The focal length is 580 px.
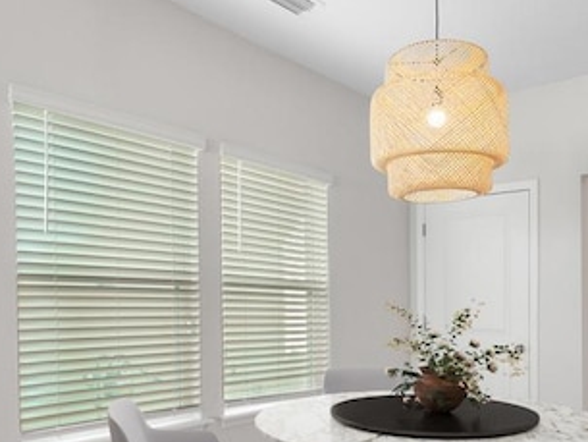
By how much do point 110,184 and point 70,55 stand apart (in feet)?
1.90

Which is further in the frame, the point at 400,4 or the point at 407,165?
the point at 400,4

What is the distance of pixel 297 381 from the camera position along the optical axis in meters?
3.63

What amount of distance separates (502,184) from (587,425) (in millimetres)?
2516

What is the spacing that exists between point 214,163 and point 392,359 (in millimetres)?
2012

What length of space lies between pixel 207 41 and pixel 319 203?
1208 mm

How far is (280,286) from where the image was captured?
359 cm

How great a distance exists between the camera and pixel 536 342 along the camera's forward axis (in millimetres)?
3870

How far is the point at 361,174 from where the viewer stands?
168 inches

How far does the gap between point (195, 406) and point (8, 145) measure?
4.99 ft

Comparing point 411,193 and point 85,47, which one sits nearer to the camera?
point 411,193

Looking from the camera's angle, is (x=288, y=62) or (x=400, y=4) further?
(x=288, y=62)

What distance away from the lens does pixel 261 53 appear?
3.65 meters

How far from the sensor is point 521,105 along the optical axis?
4.19 m

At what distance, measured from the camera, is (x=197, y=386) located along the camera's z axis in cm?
306

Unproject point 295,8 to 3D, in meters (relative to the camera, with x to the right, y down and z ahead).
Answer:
(0.03, -1.09, 3.18)

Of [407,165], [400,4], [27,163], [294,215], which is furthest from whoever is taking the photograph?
[294,215]

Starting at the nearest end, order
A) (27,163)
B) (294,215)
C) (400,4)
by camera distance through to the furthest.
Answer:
(27,163), (400,4), (294,215)

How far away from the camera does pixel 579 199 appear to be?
3.83m

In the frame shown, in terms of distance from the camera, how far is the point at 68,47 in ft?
9.07

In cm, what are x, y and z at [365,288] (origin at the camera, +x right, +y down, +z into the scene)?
(53, 50, 414)

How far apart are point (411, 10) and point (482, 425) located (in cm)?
218

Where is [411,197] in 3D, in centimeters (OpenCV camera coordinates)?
(49, -9, 236)
